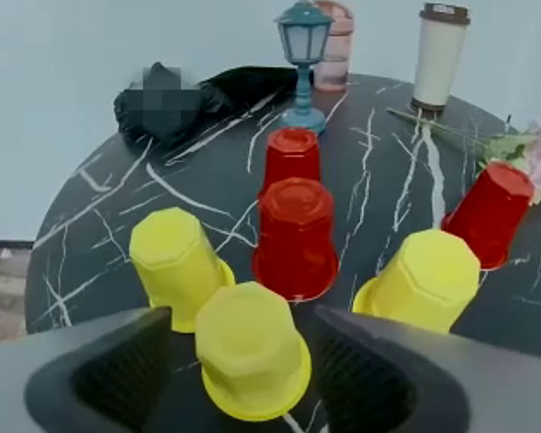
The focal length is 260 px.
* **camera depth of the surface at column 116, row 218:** 28.1 cm
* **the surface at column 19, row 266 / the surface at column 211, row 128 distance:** 154.4 cm
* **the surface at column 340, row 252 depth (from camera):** 23.9 cm
